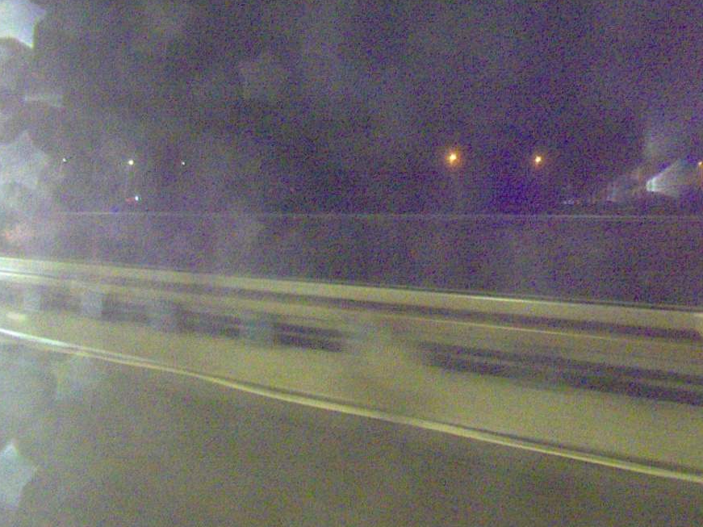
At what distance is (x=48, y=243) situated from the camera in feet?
48.0

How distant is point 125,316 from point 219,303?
8.43 feet

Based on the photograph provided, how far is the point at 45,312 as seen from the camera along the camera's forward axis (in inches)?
385

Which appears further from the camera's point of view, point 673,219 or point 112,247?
point 112,247

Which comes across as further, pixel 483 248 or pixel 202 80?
pixel 483 248

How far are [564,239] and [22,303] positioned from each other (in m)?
7.11

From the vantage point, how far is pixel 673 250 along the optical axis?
8.08m

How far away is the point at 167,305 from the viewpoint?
8028 millimetres

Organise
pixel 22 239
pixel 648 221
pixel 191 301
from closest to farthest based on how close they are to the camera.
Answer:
pixel 191 301, pixel 648 221, pixel 22 239

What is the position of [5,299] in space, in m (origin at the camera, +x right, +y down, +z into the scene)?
(-4.98, 0.52, 11.11)

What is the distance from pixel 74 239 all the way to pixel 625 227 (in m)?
9.68

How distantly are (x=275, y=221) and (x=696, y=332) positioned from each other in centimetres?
667

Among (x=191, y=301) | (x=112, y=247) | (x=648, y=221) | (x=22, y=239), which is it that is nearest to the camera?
(x=191, y=301)

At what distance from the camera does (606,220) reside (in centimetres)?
835

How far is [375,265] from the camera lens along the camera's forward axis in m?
10.0

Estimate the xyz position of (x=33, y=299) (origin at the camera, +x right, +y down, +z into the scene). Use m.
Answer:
(-4.05, 0.46, 9.87)

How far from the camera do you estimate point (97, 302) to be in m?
9.11

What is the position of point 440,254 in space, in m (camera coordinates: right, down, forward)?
(0.99, -0.11, 9.58)

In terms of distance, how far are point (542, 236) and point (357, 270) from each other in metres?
2.41

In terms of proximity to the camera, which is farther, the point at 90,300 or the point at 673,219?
the point at 90,300

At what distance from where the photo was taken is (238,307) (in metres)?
7.28

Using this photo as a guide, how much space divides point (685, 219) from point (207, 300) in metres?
4.52

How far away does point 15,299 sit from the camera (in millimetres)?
11241
